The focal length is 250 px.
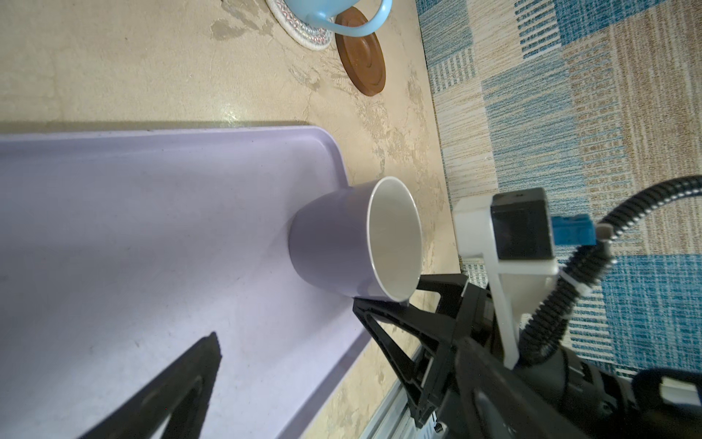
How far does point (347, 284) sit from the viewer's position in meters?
0.18

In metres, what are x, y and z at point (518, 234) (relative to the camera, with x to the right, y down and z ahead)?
(0.094, 0.011, 0.127)

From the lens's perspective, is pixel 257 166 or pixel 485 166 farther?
pixel 485 166

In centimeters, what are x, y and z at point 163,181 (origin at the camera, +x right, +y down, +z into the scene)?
(-10.5, -1.7, 14.9)

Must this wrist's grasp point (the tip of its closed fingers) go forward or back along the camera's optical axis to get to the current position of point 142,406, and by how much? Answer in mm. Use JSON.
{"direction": "back", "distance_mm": 32}

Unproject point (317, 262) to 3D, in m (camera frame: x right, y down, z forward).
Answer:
(-0.016, 0.037, 0.194)

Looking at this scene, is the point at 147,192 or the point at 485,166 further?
the point at 485,166

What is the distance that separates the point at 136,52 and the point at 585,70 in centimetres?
70.1

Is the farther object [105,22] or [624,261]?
[624,261]

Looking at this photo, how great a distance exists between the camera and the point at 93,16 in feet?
0.44

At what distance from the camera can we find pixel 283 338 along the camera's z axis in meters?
0.20

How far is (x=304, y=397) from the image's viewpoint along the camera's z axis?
20.6 cm

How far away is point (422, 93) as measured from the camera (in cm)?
54.4

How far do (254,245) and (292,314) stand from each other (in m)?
0.07

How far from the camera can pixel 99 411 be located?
0.387ft

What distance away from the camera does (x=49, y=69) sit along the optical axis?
0.12 metres

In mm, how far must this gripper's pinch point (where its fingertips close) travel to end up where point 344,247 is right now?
85

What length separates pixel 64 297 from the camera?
0.373 ft

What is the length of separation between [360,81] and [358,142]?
0.256 ft

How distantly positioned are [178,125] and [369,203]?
135 mm

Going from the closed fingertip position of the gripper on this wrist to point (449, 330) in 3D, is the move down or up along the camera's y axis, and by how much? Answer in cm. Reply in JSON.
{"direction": "down", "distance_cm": 2.0}

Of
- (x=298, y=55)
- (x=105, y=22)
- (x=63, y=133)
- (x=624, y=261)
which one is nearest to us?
(x=63, y=133)

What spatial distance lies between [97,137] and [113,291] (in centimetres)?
7.4

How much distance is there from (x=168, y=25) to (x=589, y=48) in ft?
2.25

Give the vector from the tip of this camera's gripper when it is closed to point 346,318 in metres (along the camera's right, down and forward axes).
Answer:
(0.011, 0.054, 0.164)

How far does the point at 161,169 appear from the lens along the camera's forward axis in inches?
5.86

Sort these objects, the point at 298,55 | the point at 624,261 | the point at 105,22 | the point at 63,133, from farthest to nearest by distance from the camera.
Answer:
the point at 624,261 → the point at 298,55 → the point at 105,22 → the point at 63,133
